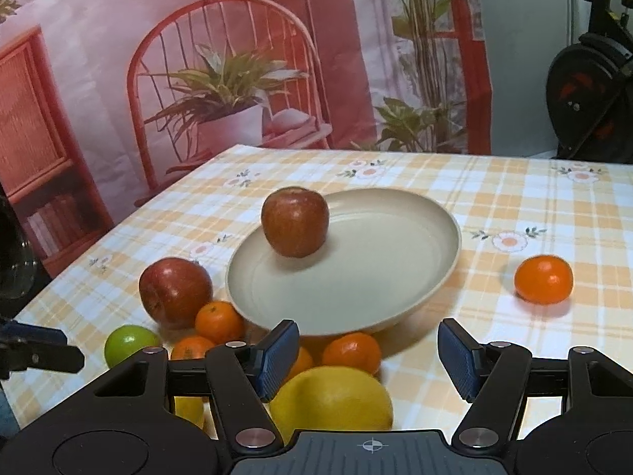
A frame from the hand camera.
The apple near <293, 213> — how wide is it in reality (centimeters)? Digits only.
5.9
How far would I have to move to get from the beige plate near <392, 245> to the exercise bike near <601, 115> in a straight line (centimeters)? Digits only.
114.1
Next: the beige plate near <392, 245> or the tangerine near <544, 280>, which is closer to the camera?
tangerine
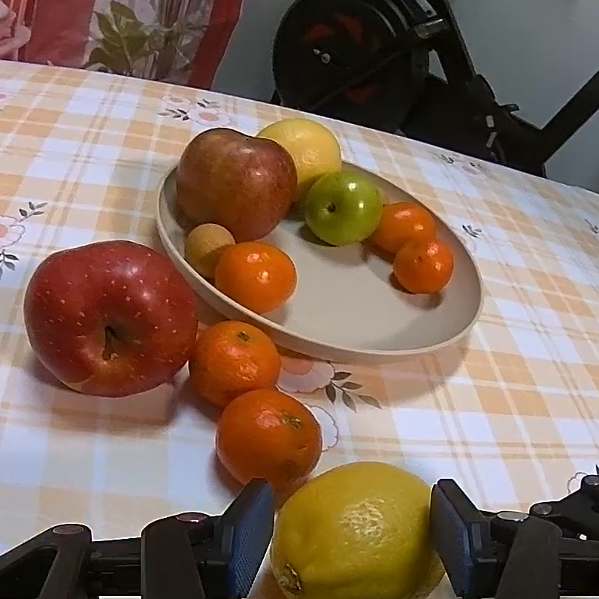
How far would I have to move to get from the red apple near <110, 310> to the green apple near <344, 205> in a straight line (centimeters)? Digits only.
16.9
Next: the exercise bike near <352, 46> or the orange near <236, 358>, which is closer to the camera?
orange
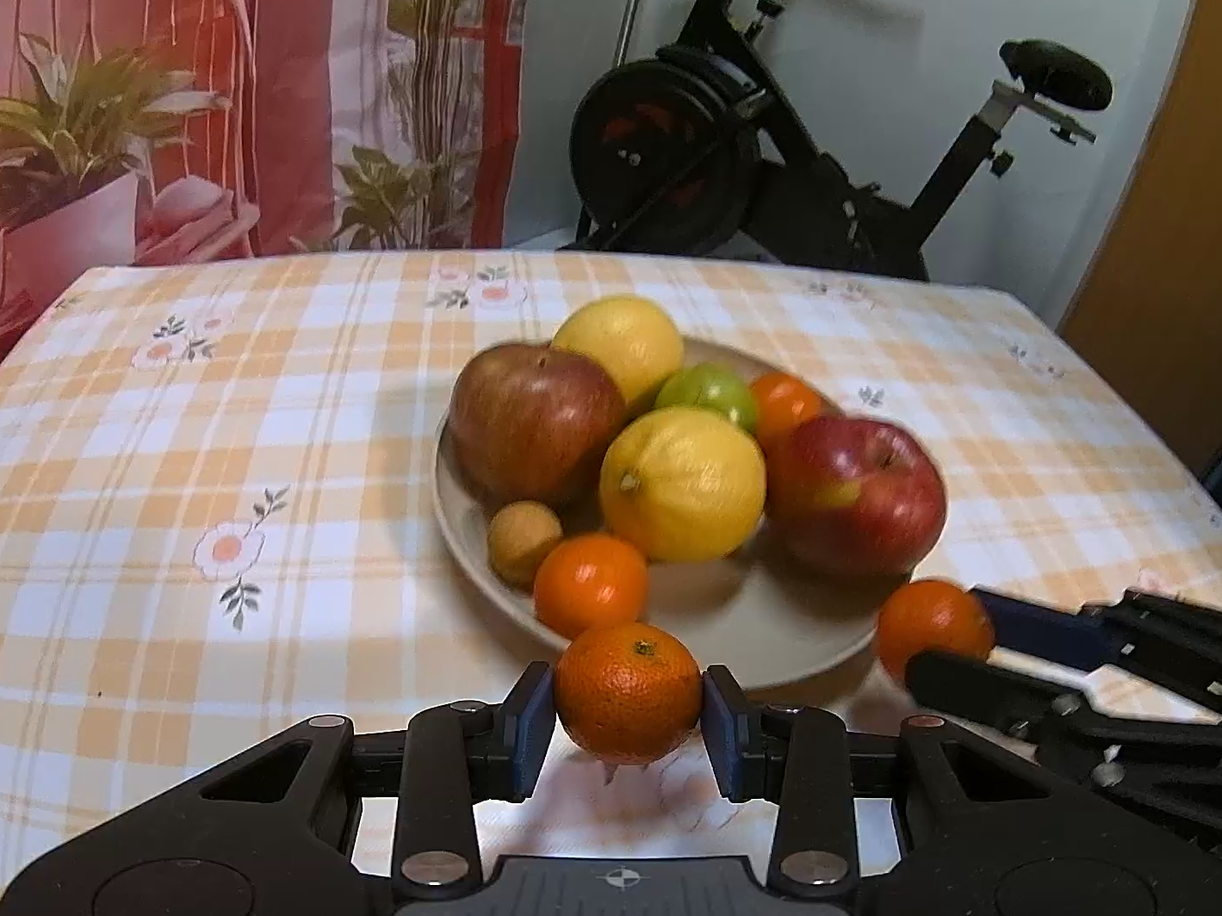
How far would I have to move to get from the glossy red apple near <854, 492> to the green fruit near <711, 387> in a straight line (centimeters)? Digits only.
8.0
Next: the glossy red apple near <854, 492> or the green fruit near <711, 387>, which is closer to the camera?
glossy red apple
